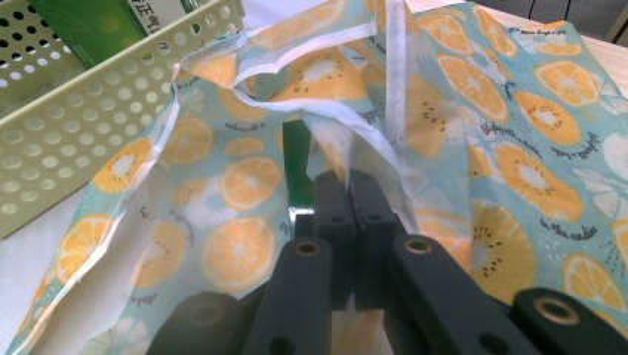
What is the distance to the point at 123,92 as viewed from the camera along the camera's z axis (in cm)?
24.6

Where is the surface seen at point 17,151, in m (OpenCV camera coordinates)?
(-0.203, -0.018, 0.219)

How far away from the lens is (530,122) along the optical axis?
0.232 m

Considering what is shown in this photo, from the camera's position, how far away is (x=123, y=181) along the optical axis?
8.87 inches

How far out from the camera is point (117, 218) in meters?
0.221

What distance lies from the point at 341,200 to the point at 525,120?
0.689 ft

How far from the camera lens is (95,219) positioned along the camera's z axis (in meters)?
0.217

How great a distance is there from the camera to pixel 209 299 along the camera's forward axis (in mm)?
61

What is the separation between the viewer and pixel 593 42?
0.984ft

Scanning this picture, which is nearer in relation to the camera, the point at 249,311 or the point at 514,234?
the point at 249,311

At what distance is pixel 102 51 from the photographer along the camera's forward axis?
34.1 centimetres

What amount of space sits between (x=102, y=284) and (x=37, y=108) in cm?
12.5

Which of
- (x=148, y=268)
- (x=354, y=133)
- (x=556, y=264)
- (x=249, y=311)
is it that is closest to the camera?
(x=249, y=311)

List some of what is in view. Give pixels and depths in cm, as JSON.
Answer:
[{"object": "fruit-print bag", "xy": [519, 148], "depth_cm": 21.2}]

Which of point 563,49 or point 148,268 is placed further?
point 563,49

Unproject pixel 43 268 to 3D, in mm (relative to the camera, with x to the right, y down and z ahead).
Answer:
(-193, 65, 229)

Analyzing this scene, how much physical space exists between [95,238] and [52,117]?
91mm

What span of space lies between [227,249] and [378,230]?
0.153 m
